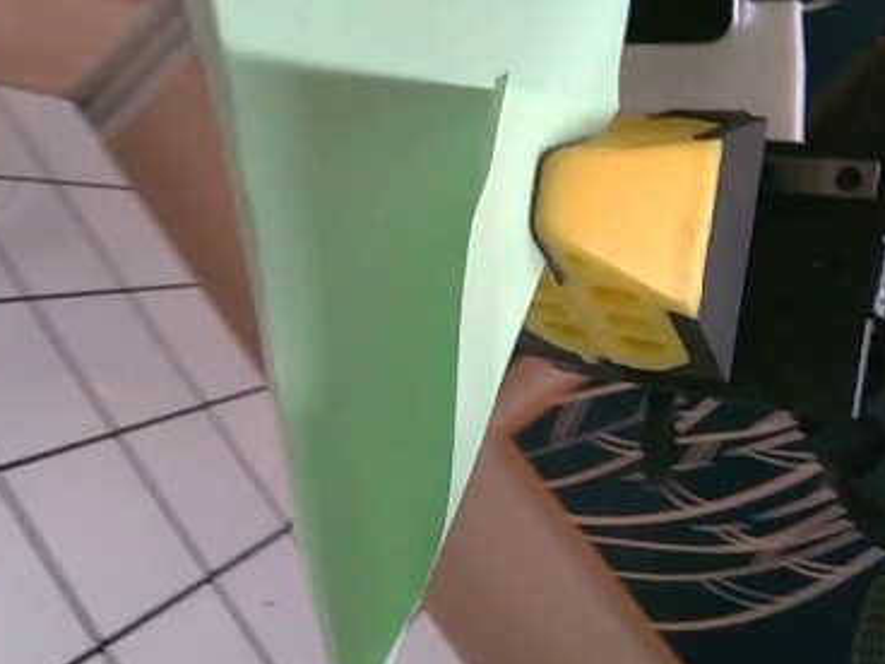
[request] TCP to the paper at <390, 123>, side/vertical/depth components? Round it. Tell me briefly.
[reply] 0 cm left, 3 cm up and 6 cm forward.
